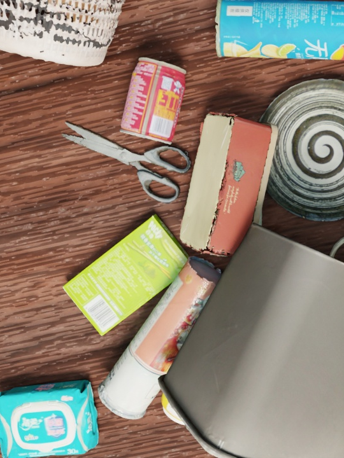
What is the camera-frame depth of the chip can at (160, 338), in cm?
74.6
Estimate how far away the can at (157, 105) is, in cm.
72.6
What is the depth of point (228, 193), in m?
0.672
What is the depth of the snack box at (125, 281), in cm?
77.1
